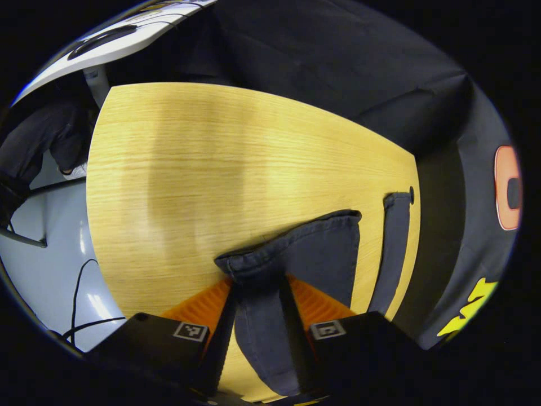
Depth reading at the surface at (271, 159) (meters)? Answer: 0.158
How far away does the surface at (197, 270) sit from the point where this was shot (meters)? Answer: 0.120
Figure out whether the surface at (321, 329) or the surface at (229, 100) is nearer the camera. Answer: surface at (321, 329)
